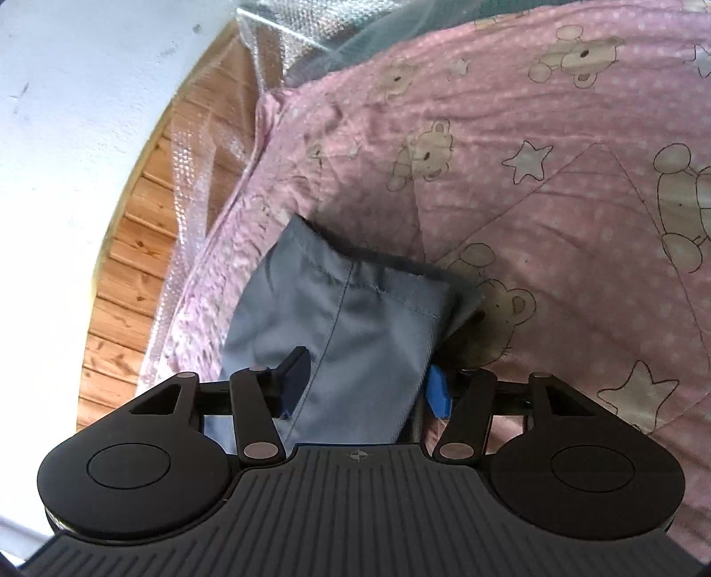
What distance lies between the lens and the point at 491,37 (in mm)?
199

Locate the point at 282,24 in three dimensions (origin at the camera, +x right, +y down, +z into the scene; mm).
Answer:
(-159, -533, 509)

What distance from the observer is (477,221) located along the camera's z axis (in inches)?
6.54

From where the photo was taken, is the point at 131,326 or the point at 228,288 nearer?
the point at 228,288

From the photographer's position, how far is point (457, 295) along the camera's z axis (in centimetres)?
13.9

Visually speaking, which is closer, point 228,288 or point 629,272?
point 629,272

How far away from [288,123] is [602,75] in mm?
509

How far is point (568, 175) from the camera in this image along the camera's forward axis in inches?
5.14

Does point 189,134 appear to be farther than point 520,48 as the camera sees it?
Yes

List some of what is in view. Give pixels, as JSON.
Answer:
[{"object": "pale wall", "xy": [67, 111]}, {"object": "shorts", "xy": [356, 320]}]

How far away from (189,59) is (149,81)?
9.8 centimetres

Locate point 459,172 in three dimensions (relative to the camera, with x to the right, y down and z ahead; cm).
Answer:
(5.9, -6.9, 18.6)

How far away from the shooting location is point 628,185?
105 mm

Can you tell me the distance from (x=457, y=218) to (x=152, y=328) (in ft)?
2.315

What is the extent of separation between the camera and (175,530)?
36 millimetres

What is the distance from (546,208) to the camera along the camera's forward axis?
136 mm

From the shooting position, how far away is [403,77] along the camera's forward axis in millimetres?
275

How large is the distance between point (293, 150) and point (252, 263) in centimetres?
17.2
